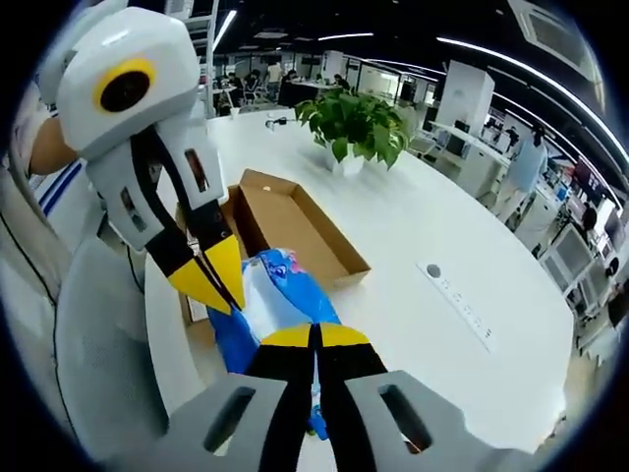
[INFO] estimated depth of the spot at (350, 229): 498mm.
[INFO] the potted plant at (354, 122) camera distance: 524mm.
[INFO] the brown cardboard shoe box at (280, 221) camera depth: 407mm.
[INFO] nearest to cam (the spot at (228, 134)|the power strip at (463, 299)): The power strip at (463, 299).
